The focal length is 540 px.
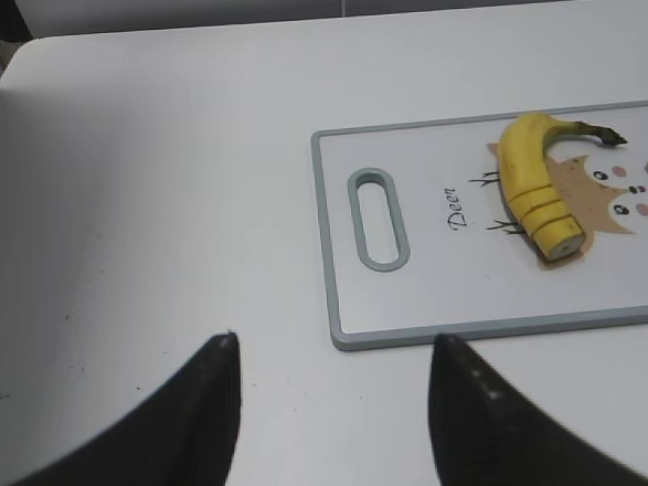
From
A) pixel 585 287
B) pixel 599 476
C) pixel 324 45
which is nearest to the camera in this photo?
pixel 599 476

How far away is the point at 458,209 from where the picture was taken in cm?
45.0

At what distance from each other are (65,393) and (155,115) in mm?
297

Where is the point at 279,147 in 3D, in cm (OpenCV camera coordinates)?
(-4.2, -9.1, 51.6)

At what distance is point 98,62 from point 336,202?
1.168 ft

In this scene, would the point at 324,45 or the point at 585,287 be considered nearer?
the point at 585,287

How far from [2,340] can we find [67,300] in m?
0.049

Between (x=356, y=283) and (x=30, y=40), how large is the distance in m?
0.553

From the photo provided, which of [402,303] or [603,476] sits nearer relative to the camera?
[603,476]

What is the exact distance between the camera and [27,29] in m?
0.673

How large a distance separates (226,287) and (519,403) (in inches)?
13.52

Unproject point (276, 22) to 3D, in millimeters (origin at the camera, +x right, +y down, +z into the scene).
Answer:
(-58, -270, 662)

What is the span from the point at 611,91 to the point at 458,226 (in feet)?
0.830

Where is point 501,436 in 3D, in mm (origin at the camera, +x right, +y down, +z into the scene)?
(26, 28, 79)

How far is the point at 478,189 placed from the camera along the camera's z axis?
463mm

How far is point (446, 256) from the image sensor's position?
420mm

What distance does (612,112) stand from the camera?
523mm

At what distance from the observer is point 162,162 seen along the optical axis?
1.666ft

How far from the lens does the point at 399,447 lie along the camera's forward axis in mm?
336

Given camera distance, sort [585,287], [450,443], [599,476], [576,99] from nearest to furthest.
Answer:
[599,476] < [450,443] < [585,287] < [576,99]

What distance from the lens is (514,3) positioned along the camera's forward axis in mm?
693

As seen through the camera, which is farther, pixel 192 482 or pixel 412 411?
pixel 412 411

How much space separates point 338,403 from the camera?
1.166 feet
